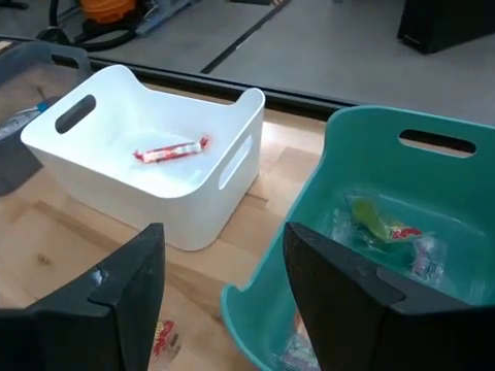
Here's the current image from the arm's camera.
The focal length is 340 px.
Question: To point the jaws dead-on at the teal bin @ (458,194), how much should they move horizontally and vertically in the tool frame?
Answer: 18.0 cm to the right; 3.8 cm down

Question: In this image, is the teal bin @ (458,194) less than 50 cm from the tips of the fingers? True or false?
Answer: True

